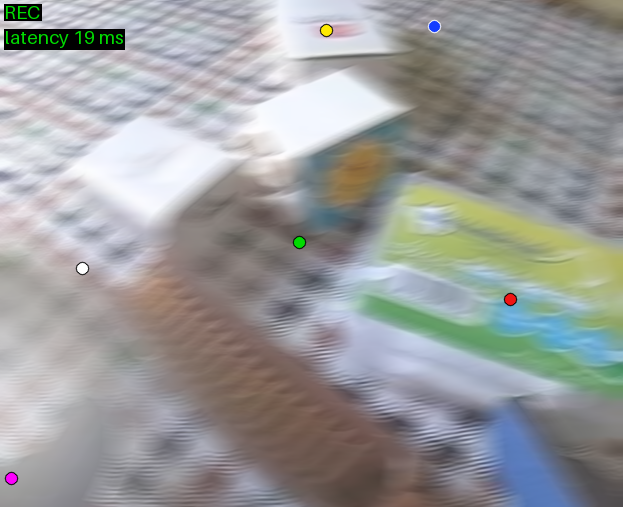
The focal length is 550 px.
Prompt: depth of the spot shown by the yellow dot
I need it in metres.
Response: 0.200

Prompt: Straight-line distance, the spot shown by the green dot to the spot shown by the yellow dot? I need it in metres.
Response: 0.091

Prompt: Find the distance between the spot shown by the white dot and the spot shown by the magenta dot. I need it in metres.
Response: 0.092

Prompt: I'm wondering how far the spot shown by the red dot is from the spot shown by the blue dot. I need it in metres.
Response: 0.186

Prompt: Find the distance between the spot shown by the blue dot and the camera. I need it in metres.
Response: 0.256

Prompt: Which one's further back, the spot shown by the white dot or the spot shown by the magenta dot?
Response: spot shown by the white dot

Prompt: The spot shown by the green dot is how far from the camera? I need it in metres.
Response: 0.165

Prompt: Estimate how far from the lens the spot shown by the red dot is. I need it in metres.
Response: 0.118

